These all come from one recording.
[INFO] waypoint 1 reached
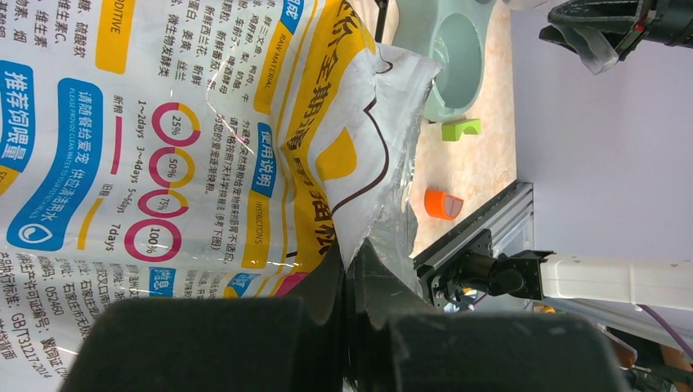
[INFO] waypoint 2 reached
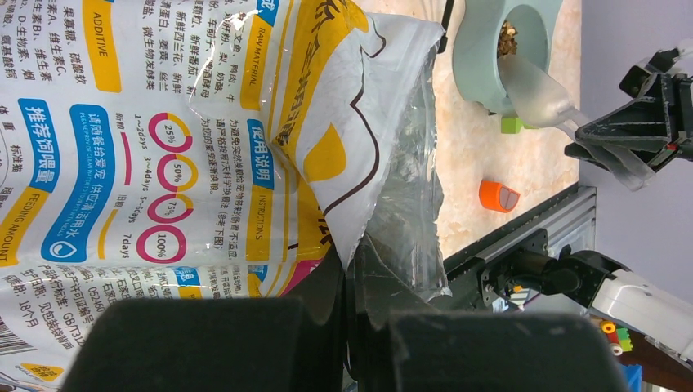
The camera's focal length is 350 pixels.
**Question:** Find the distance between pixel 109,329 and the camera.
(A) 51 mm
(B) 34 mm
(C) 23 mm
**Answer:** B

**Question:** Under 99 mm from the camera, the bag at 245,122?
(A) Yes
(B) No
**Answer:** B

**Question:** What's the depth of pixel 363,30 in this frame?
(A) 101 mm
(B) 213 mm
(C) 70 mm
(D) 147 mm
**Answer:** D

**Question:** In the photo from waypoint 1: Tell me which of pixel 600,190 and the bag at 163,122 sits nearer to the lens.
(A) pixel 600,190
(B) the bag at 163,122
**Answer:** B

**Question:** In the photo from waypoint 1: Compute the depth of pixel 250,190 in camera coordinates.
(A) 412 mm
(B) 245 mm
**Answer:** B

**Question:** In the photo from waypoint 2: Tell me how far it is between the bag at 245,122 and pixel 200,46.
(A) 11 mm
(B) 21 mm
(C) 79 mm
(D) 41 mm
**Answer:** D

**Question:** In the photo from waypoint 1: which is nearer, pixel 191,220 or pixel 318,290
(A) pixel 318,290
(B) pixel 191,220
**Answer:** A

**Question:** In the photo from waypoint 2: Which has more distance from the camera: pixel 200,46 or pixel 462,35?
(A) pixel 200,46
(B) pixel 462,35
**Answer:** B

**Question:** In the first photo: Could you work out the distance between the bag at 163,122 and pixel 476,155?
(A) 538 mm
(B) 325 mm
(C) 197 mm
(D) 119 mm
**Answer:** A

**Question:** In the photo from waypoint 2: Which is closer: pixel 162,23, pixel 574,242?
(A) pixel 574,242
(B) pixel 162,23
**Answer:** B

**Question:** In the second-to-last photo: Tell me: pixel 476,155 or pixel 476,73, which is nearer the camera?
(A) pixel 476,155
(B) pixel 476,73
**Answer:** B

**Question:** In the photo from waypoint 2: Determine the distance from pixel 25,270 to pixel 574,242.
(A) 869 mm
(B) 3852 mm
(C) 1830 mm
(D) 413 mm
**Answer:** A

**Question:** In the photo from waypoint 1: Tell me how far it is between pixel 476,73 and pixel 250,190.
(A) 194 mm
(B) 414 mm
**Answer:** B

